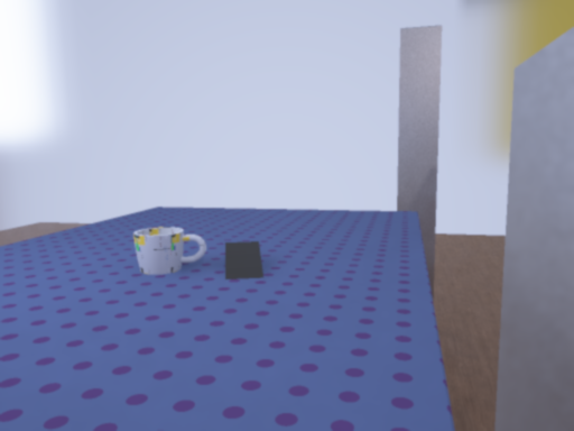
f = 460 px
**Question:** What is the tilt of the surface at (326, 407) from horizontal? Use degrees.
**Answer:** 0°

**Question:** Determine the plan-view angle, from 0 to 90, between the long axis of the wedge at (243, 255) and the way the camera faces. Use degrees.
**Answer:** 7°

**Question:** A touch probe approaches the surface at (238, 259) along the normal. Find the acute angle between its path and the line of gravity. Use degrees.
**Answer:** 16°

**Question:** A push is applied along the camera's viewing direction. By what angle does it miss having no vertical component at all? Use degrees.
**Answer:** 8°

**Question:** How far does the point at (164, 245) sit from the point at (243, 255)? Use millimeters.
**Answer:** 123 mm

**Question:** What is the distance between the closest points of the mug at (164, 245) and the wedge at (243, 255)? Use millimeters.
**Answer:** 31 mm

